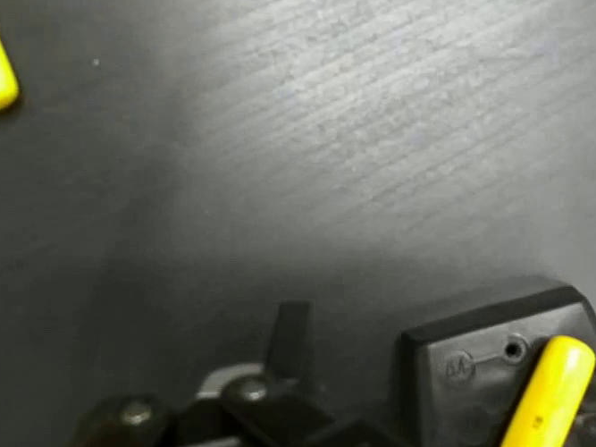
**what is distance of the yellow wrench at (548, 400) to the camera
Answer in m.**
0.167 meters.

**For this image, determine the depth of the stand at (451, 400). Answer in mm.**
178 millimeters.

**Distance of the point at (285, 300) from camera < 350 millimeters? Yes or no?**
Yes.

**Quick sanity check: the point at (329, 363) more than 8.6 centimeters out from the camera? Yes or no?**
Yes.

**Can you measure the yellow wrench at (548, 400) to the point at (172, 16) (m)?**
0.147 meters.

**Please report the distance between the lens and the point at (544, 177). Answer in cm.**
19.6 centimeters.

